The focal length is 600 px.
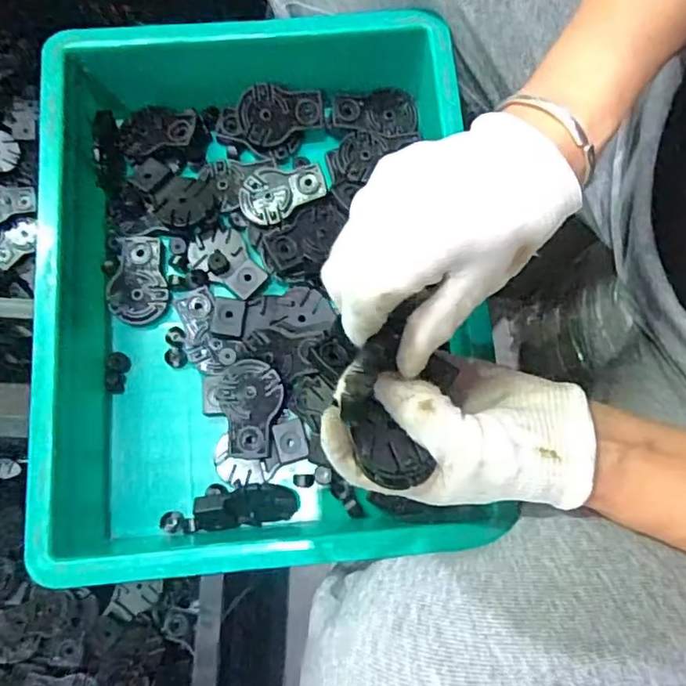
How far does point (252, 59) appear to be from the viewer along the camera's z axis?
0.407 metres

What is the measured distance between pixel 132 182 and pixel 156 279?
0.239 ft

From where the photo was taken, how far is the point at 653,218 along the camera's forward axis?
0.367 m

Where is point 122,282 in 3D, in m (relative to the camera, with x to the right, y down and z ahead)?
(-0.156, -0.043, 0.421)

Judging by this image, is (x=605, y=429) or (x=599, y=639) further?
(x=605, y=429)

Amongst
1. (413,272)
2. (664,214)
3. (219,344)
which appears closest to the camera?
(413,272)

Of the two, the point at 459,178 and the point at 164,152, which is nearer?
the point at 459,178

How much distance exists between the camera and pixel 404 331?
274 mm

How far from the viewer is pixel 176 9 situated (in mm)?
586

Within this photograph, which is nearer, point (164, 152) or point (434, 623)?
point (434, 623)

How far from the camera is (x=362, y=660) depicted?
0.850ft

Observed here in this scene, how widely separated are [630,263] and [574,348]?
0.246 metres

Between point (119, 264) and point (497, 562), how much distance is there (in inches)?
12.44

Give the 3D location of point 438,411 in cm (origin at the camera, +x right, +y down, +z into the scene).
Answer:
(4.3, 3.1, 27.2)

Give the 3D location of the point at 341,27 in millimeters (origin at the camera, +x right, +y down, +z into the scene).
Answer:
(-1, -210, 397)

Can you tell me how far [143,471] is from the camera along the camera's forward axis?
0.407 meters

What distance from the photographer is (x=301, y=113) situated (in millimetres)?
440

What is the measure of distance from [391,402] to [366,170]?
21.3 centimetres

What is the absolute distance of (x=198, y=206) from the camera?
0.423m

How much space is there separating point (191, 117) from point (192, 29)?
2.38 inches

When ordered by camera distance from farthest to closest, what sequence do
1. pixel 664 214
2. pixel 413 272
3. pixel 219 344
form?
pixel 219 344, pixel 664 214, pixel 413 272

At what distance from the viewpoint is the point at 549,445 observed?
0.275 meters

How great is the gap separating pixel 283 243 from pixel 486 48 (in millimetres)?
185
